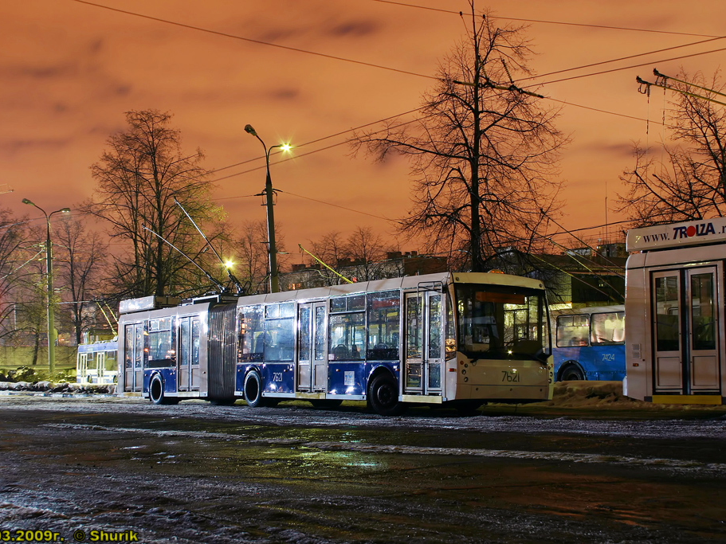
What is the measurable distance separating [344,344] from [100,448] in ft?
29.0

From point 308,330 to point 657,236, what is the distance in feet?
29.5

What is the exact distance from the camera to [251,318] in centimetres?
2317

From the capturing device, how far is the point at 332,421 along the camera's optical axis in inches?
617

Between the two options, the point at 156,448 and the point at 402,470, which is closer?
the point at 402,470

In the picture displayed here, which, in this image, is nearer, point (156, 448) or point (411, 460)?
point (411, 460)

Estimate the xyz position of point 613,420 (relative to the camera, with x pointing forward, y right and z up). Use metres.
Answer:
(13.86, 4.21, -2.51)

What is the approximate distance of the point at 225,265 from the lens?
2885 centimetres

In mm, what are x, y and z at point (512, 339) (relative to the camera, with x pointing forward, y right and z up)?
(17008, 3092, -1398)

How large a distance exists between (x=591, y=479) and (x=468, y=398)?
889cm

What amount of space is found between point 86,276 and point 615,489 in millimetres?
67085

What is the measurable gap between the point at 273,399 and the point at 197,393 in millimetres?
3614

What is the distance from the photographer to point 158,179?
4170cm

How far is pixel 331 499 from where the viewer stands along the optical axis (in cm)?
679

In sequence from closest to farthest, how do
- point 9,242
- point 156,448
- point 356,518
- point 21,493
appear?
point 356,518, point 21,493, point 156,448, point 9,242

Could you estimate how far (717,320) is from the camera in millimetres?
14420

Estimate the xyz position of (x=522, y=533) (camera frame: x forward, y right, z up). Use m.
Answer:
(5.36, 1.04, -1.70)

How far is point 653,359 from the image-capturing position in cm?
1531

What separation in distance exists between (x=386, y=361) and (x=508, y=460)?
30.7 ft

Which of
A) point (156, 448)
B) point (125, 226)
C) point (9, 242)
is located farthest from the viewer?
point (9, 242)

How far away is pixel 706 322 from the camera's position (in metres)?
14.6

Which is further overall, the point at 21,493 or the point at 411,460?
the point at 411,460

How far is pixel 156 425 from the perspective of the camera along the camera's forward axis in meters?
15.2
